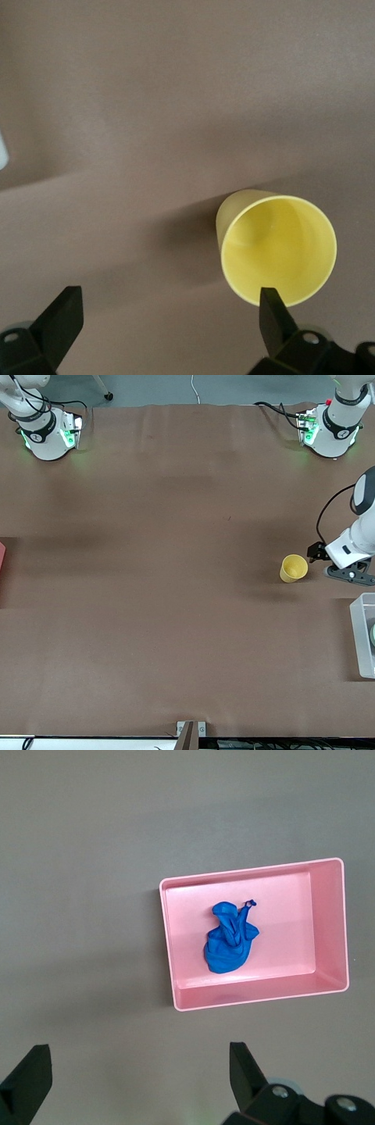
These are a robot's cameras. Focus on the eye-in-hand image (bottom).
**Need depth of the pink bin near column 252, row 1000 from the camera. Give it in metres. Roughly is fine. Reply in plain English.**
0.55 meters, roughly.

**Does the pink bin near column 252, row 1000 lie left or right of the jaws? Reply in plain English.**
From what I can see, right.

